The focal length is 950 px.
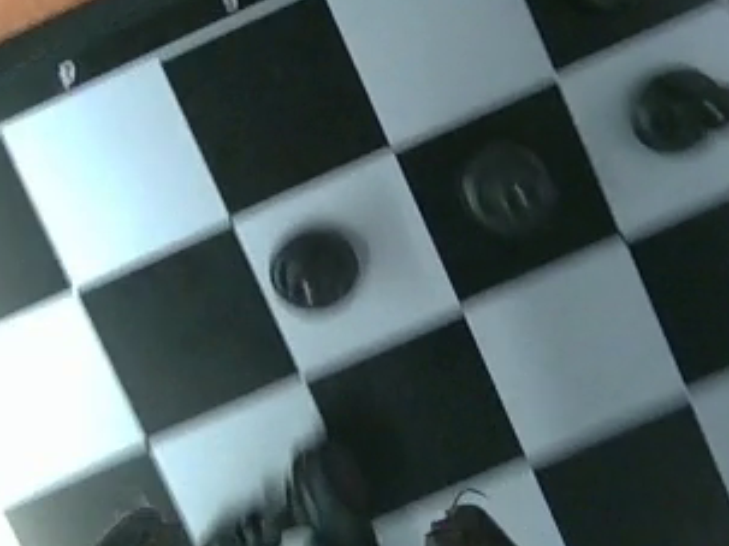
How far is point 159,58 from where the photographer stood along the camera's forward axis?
0.537 ft

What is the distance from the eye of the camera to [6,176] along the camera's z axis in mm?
166

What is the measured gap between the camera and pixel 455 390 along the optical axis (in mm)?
176

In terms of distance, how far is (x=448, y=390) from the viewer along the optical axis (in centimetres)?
17.6

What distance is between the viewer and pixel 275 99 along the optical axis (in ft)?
0.544

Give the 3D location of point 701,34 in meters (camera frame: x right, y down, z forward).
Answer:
(0.059, -0.042, 0.168)

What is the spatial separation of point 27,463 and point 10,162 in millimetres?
56

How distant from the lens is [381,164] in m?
0.169

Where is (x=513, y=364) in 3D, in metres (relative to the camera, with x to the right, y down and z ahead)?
(0.027, 0.016, 0.176)

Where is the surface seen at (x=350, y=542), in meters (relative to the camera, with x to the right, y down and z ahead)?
(-0.003, 0.048, 0.170)

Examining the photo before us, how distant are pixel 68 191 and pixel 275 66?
0.143ft

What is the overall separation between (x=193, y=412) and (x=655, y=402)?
0.085 meters

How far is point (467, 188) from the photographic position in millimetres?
167

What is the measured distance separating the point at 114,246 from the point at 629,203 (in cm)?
9.3

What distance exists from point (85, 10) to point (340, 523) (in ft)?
0.327

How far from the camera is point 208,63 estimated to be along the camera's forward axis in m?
0.164

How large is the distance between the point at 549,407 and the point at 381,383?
31mm

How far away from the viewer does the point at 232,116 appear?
6.53 inches
